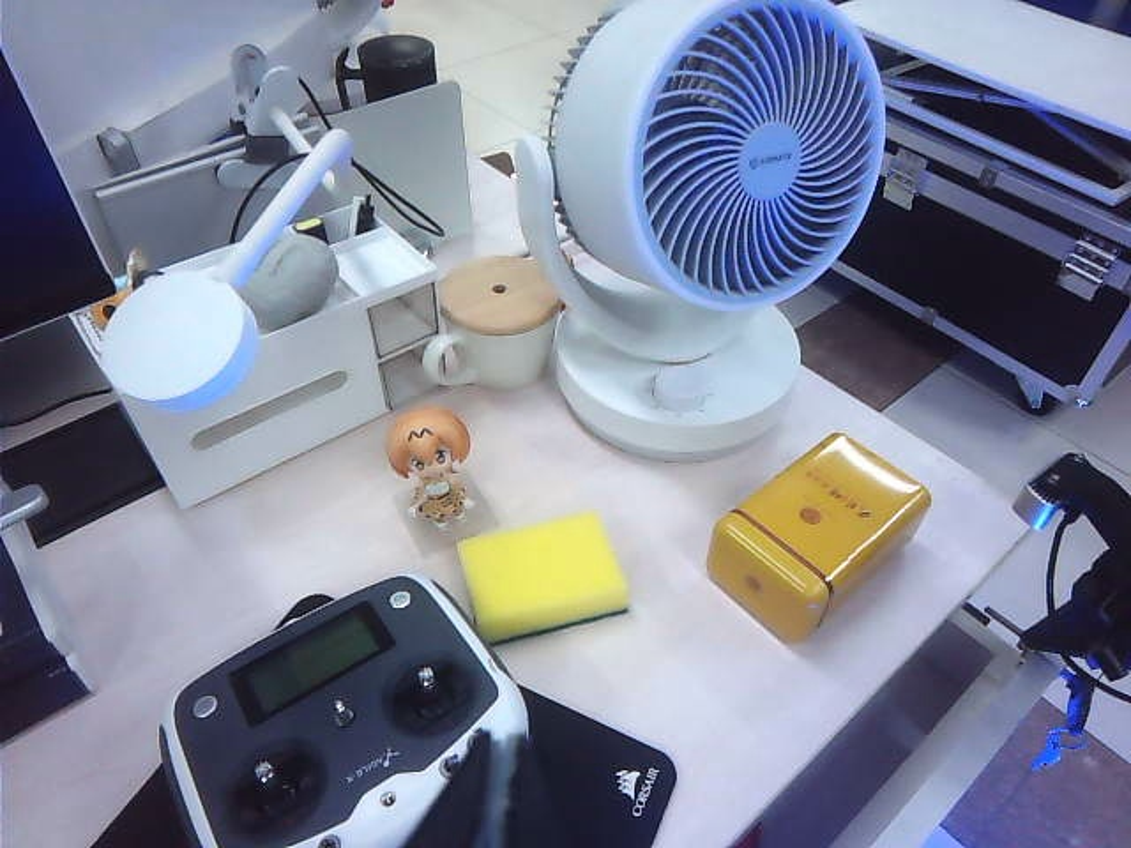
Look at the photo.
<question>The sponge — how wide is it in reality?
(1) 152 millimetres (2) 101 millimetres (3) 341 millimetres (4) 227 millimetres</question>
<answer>(2) 101 millimetres</answer>
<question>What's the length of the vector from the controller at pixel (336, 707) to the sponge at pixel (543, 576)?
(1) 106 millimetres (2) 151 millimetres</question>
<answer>(2) 151 millimetres</answer>
